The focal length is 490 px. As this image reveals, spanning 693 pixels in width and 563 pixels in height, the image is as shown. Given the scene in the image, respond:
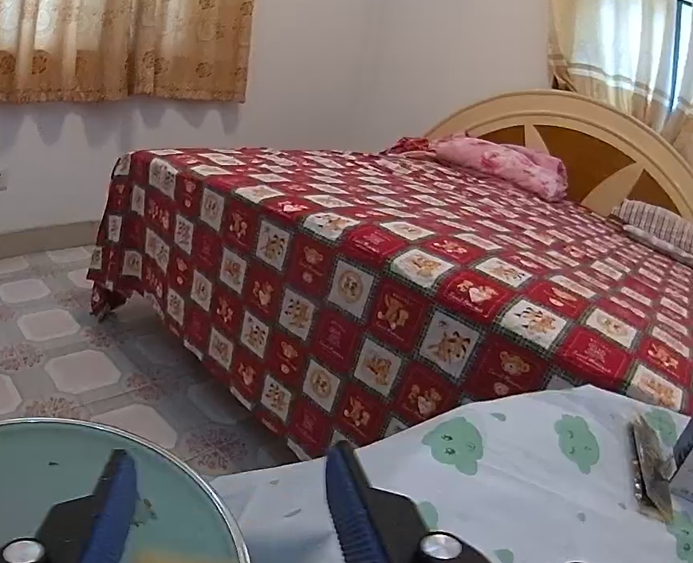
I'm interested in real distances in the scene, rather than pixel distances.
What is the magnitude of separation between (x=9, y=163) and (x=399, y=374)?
5.916 ft

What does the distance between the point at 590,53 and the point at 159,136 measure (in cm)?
228.0

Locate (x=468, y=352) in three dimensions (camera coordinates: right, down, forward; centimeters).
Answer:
(17.4, 9.4, 67.5)

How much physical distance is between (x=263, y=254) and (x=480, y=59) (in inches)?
90.07

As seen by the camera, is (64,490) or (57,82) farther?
(57,82)

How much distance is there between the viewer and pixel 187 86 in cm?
213.1

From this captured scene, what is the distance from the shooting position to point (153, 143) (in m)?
2.15

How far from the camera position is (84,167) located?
1.92 m

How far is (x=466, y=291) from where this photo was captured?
0.69m

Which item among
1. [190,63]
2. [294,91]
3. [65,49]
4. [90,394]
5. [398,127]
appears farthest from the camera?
[398,127]

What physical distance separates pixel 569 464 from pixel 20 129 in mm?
2100

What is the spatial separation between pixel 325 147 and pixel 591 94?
1654 millimetres

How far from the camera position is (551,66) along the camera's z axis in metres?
2.33

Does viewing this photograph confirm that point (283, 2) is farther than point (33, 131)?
Yes

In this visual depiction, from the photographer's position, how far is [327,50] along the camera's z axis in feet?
8.98

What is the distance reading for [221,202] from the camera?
99.6 cm

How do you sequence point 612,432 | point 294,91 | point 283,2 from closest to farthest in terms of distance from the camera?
point 612,432 → point 283,2 → point 294,91

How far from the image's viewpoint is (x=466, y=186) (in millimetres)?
1756

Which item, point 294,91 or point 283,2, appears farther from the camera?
point 294,91

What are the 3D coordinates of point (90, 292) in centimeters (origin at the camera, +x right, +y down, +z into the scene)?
(-93.4, 2.7, 163.9)

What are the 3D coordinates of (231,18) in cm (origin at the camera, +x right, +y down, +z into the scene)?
(-48.7, -131.2, 214.6)

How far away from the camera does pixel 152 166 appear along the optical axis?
115.8cm

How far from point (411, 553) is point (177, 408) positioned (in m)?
1.23
